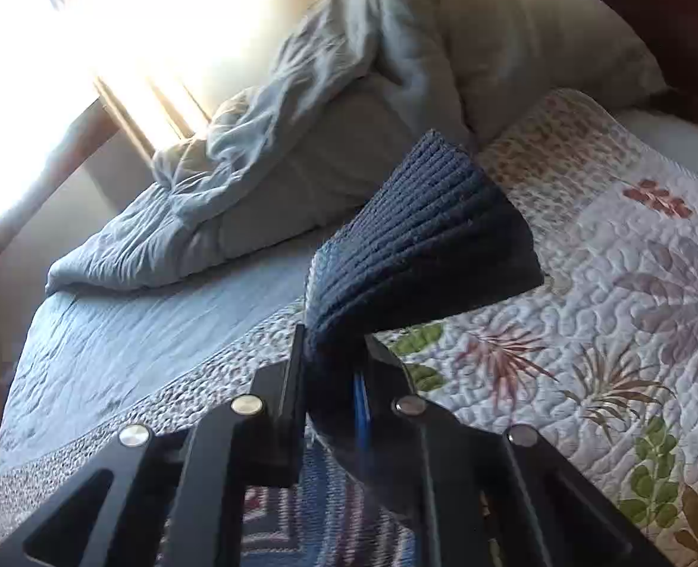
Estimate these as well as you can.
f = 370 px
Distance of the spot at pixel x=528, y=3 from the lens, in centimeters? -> 37.4 cm.
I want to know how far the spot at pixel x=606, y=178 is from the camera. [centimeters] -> 35.1 cm or so.
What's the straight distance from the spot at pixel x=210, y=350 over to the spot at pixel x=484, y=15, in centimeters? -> Roughly 66.6 cm in a straight line.
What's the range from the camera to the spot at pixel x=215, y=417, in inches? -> The camera is 2.9 in from the spot at pixel x=215, y=417.
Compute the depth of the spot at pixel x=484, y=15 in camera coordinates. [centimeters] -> Depth: 40.3 cm.
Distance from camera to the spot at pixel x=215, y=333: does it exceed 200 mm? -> yes
